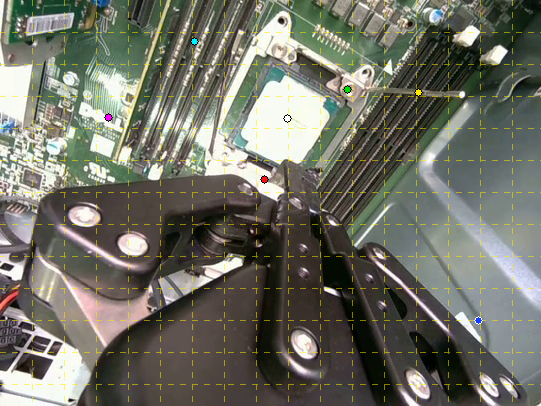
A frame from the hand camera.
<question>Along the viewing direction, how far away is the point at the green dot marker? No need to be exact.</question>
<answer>192 mm</answer>
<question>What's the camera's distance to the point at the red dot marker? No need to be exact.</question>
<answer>219 mm</answer>
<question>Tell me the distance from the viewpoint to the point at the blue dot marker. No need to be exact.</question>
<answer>142 mm</answer>
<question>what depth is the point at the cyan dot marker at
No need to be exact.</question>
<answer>180 mm</answer>
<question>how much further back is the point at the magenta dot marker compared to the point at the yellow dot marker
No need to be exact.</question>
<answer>54 mm</answer>
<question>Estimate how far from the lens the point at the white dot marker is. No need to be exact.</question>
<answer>197 mm</answer>
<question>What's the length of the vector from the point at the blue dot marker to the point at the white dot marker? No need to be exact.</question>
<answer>139 mm</answer>
